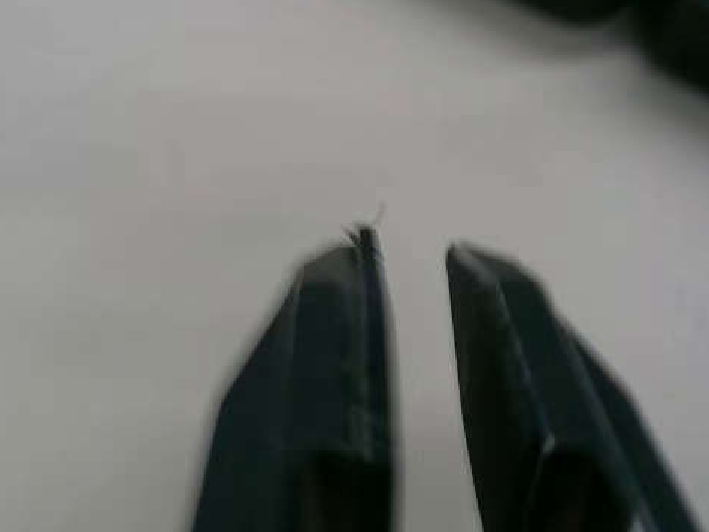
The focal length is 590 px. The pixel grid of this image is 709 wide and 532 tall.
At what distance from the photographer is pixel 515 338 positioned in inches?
2.56

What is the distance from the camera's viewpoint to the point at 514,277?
7.4 cm

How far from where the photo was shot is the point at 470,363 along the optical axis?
0.077 metres

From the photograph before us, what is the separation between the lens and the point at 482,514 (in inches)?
2.88

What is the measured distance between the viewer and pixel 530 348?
0.064m

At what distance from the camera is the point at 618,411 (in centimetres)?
6.1

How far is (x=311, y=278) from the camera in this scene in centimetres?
7.8

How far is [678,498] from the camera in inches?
2.28
